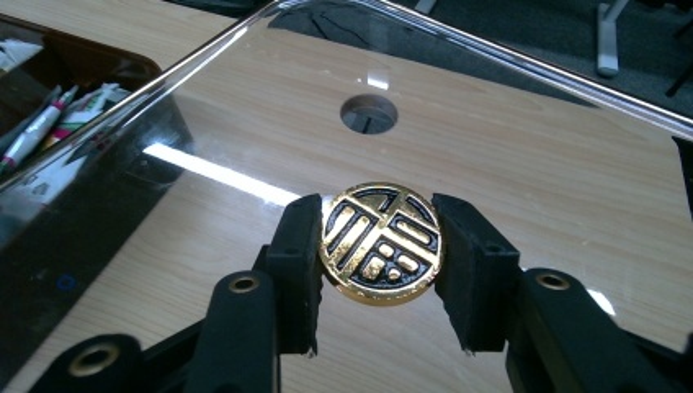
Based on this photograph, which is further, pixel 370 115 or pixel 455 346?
pixel 370 115

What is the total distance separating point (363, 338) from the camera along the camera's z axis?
0.672 feet

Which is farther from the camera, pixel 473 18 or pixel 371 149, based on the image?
pixel 473 18

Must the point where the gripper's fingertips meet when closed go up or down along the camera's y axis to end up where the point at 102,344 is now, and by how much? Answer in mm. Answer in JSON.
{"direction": "down", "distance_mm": 17}

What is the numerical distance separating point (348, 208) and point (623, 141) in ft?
1.019

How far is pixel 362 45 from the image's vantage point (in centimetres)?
36.4

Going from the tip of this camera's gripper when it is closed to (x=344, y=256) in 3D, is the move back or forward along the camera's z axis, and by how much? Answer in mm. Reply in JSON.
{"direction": "back", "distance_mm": 24}

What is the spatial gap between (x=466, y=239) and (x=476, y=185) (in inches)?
8.01

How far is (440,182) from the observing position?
268mm

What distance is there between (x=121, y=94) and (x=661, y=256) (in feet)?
1.272

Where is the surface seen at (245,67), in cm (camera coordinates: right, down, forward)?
(-9.6, -12.3, 33.9)

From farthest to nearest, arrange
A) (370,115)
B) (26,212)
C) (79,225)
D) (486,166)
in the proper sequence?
(370,115) > (486,166) > (79,225) > (26,212)

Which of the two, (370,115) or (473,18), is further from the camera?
(473,18)

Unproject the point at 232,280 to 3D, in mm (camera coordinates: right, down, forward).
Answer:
(-22, 16, 69)

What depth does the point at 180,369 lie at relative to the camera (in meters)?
0.062

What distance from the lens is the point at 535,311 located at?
0.061 m

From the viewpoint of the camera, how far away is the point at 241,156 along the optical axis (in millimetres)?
278

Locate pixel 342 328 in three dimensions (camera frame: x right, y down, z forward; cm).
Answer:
(-0.2, 7.7, 20.8)

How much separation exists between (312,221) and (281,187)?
0.180m

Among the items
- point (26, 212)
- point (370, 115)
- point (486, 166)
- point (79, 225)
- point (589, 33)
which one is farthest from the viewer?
point (589, 33)

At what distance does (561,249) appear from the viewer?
239 mm

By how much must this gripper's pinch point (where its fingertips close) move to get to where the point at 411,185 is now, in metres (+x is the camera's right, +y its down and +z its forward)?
(0.040, -0.014, 0.153)

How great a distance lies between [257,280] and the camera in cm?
6.9

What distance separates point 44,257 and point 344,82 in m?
0.254

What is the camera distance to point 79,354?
5.4 centimetres

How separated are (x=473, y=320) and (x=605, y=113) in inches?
13.04

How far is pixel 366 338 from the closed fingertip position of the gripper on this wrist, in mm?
119
